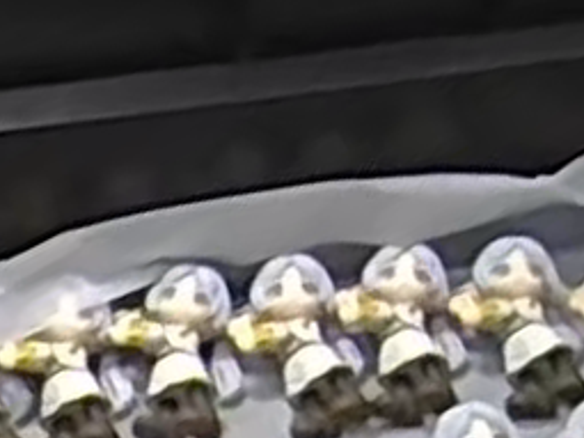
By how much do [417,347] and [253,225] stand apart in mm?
66

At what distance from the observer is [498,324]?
51.8 centimetres

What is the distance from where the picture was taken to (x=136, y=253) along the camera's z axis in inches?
20.07

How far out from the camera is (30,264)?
499 millimetres

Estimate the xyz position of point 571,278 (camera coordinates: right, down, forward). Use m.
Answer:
(0.095, 0.020, 0.553)

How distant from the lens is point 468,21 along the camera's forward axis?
0.61 m

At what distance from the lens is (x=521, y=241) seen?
52.5 centimetres

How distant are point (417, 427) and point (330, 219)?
0.07 meters

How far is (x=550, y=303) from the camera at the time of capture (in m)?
0.52

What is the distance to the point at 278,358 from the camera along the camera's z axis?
1.687 feet

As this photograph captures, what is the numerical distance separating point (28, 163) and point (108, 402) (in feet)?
0.31

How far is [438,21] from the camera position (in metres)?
0.61

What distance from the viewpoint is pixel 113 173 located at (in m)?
0.55

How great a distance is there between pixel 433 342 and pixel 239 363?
0.06m

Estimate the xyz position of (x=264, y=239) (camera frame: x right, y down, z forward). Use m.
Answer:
(-0.009, 0.007, 0.522)

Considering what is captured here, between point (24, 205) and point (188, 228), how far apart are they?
0.199 ft

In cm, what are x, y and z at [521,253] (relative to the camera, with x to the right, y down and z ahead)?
(7.3, 1.1, 52.3)
